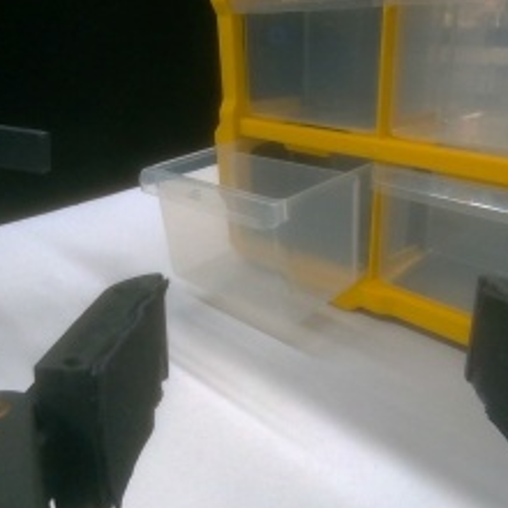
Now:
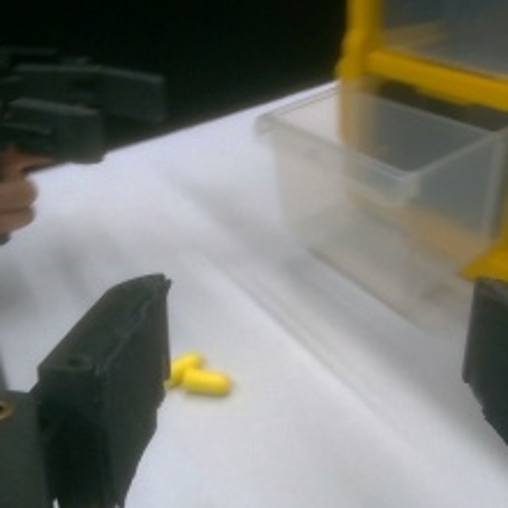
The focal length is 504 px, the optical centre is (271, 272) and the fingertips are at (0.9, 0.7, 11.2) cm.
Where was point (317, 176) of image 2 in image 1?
[201, 220]
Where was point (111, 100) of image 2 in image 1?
out of view
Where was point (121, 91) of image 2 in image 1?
[5, 145]
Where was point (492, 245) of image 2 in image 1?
[361, 276]
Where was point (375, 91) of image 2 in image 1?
[249, 150]
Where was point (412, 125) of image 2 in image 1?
[283, 175]
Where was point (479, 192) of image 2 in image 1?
[344, 228]
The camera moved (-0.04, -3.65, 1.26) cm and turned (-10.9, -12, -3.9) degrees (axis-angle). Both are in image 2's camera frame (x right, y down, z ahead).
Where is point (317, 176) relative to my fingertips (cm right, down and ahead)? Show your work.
Match in image 1: (201, 220)
Lens distortion: small
Without the rotation = (201, 220) rotated by (10.9, 12, 3.9) degrees = (314, 119)
Parallax in y = 119 - 176 = -57 px
Pixels from centre = 119 - 272 = -153 px
Depth = (focal length * move down - pixels from centre * move ahead) / parallax = (504 * (-3.65) - (-153) * 1.26) / (-57) = (-1839.6 - (-192.78)) / (-57) = -1646.82 / (-57) = 28.9 cm
Right of the camera = (x - centre x) * depth / focal length = (317 - 271) * 28.9 / 504 = 2.6 cm
Down from the camera = (y - centre y) * depth / focal length = (176 - 272) * 28.9 / 504 = -5.5 cm
Offset = (right, down, depth) - fingertips = (2.6, -5.5, 28.9) - (0.9, 0.7, 11.2) = (1.7, -6.2, 17.7) cm
Between the fingers? no
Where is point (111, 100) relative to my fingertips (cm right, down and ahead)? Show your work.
Match in image 1: out of view, so can't triangulate
Depth by eye: about 29.4 cm
Right of the camera = (x - centre x) * depth / focal length = (111 - 271) * 29.4 / 504 = -9.3 cm
Down from the camera = (y - centre y) * depth / focal length = (100 - 272) * 29.4 / 504 = -10.0 cm
Offset = (right, down, depth) - fingertips = (-9.3, -10.0, 29.4) - (0.9, 0.7, 11.2) = (-10.2, -10.7, 18.2) cm
Between the fingers? no
